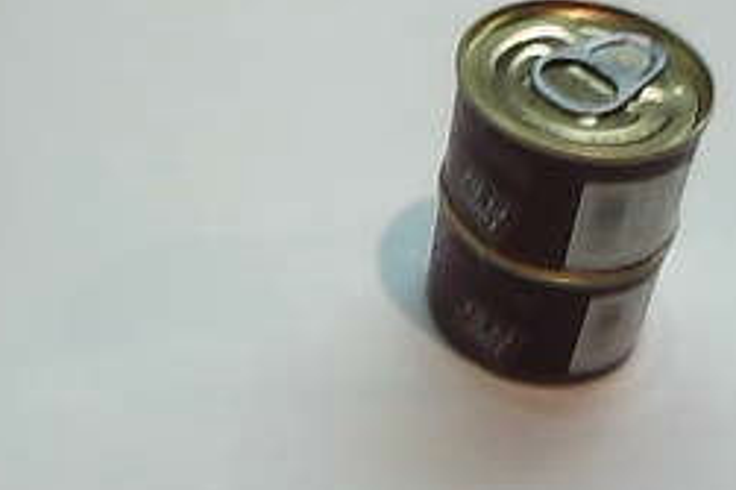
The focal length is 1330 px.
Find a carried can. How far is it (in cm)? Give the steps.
Pixel: (584, 98)
Endpoints: (557, 271), (595, 3)
Size in pixels = sqrt((595 - 557)^2 + (271 - 3)^2) = 271 px
Real size: about 6.0 cm
Distance from the camera = focal length * real size / size in pixels = 1330 * 6.0 / 271 = 29.4 cm
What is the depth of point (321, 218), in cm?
34.6
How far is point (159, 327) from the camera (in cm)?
31.4
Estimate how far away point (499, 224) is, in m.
0.28
